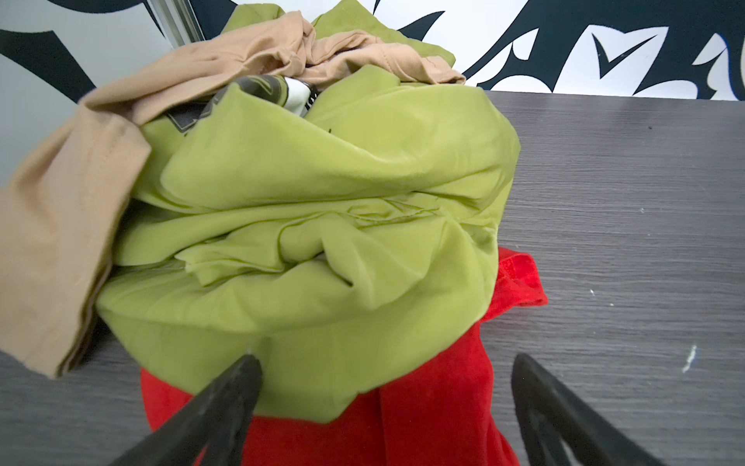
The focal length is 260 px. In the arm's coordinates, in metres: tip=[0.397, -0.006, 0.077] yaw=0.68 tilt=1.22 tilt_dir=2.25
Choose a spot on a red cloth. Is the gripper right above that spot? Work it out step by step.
Red cloth: at (435, 403)
Spot straight below the gripper: (376, 401)
Gap right in the image ≈ 0.028 m
Gap up in the image ≈ -0.001 m
Image right, in the arm's axes = (cos(yaw), sin(yaw)) = (cos(0.68), sin(0.68)) = (0.778, 0.629)
Image up, in the arm's axes = (-sin(yaw), cos(yaw)) = (-0.629, 0.778)
Move = gap right * image right + gap up * image up = 0.028 * (0.778, 0.629) + (-0.001) * (-0.629, 0.778) = (0.022, 0.017) m
Target = tip + move = (0.397, -0.006) + (0.022, 0.017) = (0.419, 0.011) m
Length of the move = sqrt(0.022^2 + 0.017^2) = 0.028 m
Lined up (within 0.02 m)? 0.028 >= 0.02, so no
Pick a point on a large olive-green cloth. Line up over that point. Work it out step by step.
Large olive-green cloth: at (322, 169)
Spot straight below the gripper: (376, 401)
Gap right in the image ≈ -0.023 m
Gap up in the image ≈ 0.062 m
Image right, in the arm's axes = (cos(yaw), sin(yaw)) = (cos(0.68), sin(0.68)) = (0.778, 0.629)
Image up, in the arm's axes = (-sin(yaw), cos(yaw)) = (-0.629, 0.778)
Move = gap right * image right + gap up * image up = -0.023 * (0.778, 0.629) + 0.062 * (-0.629, 0.778) = (-0.057, 0.034) m
Target = tip + move = (0.397, -0.006) + (-0.057, 0.034) = (0.340, 0.028) m
Length of the move = sqrt((-0.057)^2 + 0.034^2) = 0.066 m
Lined up before moving (within 0.02 m)? 0.066 >= 0.02, so no
